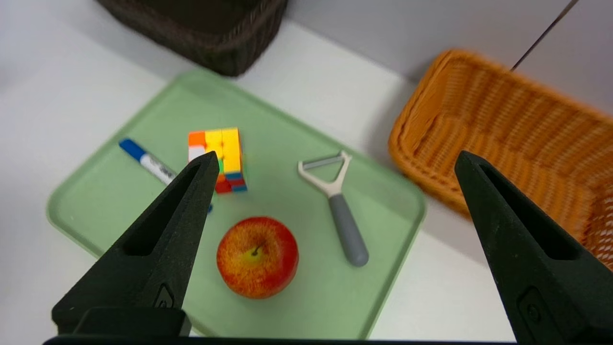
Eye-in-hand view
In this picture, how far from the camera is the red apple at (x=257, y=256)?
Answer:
28.4 centimetres, roughly.
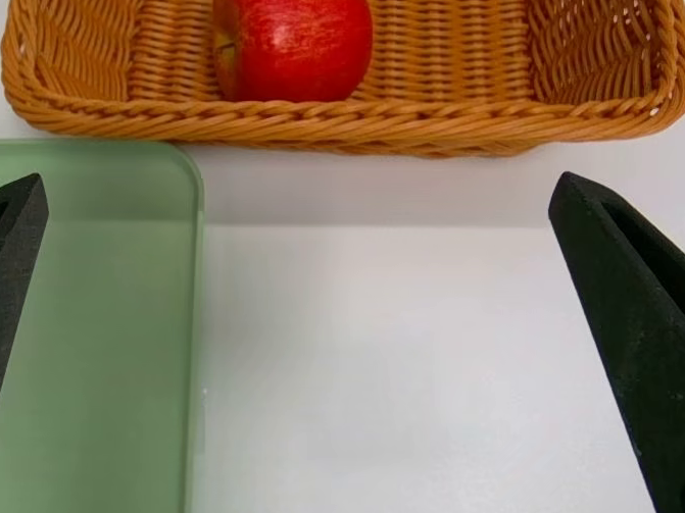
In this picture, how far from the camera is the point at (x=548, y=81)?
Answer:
36.6 centimetres, roughly.
